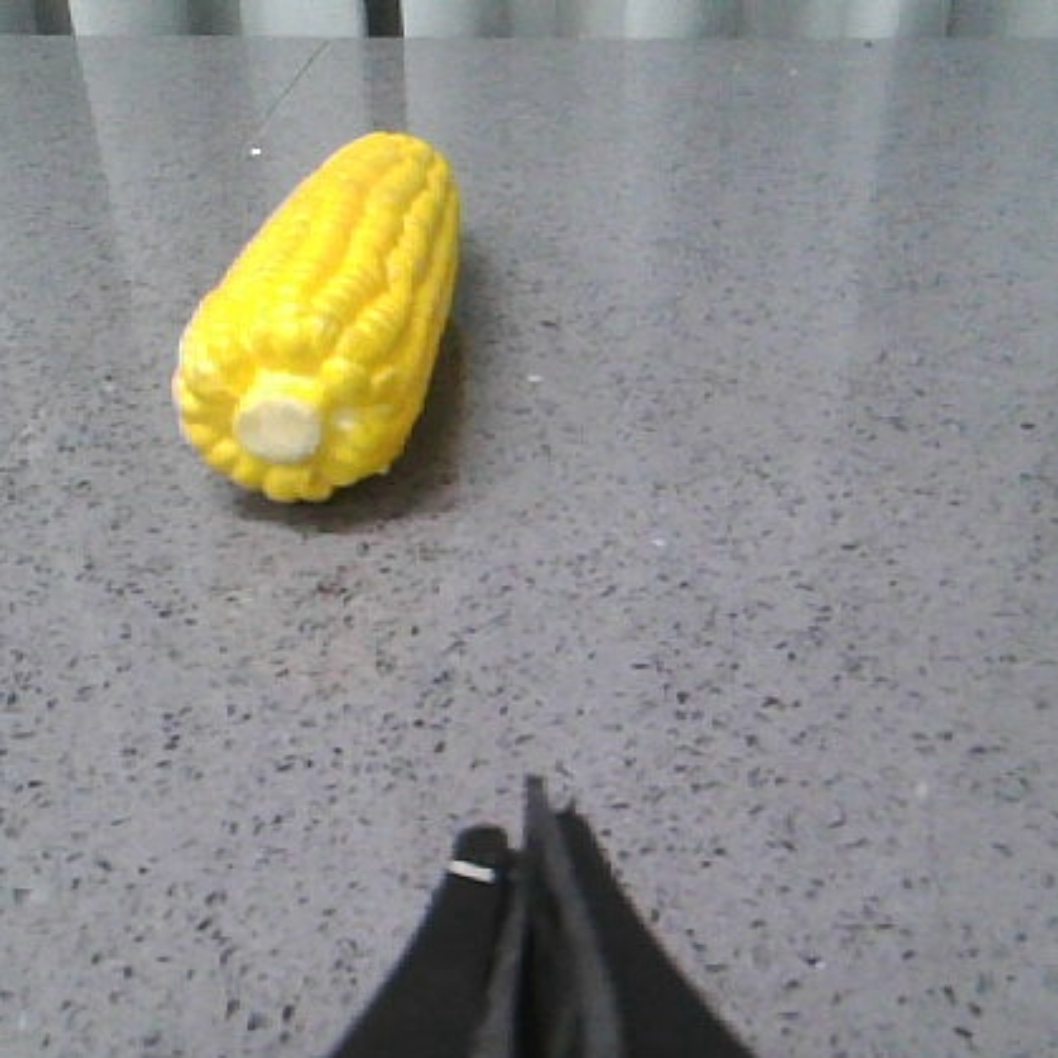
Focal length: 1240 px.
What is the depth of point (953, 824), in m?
0.19
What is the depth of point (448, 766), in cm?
20.1
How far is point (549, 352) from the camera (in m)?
0.33
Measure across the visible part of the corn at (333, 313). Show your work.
Physical size ~ 5.0 cm
Opposite edges: (232, 263), (436, 365)
Size in the image = sqrt((436 - 232)**2 + (365 - 263)**2) = 228 px
